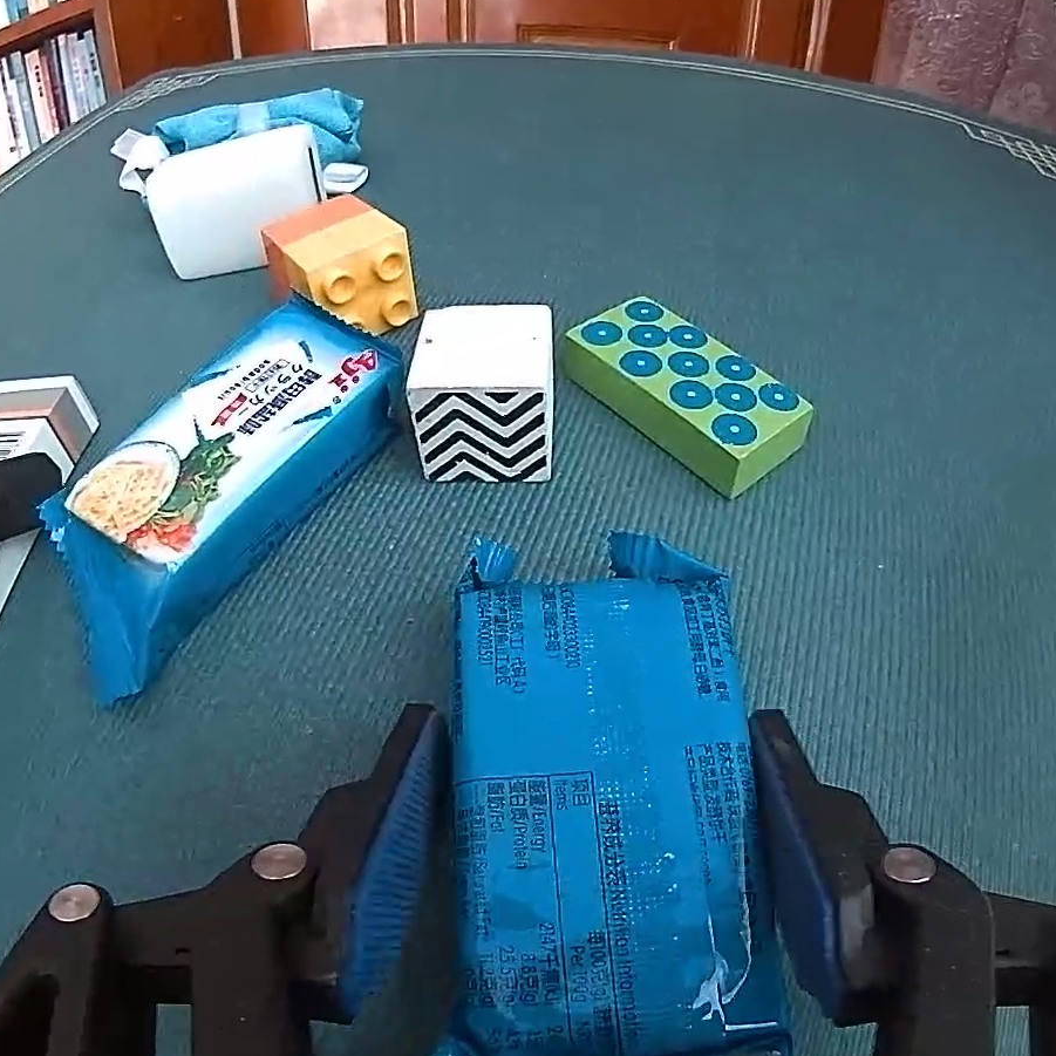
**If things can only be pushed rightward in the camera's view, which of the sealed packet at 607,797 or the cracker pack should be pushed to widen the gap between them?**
the sealed packet

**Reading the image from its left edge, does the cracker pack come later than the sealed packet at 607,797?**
no

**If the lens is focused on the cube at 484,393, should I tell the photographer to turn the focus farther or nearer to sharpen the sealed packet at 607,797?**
nearer

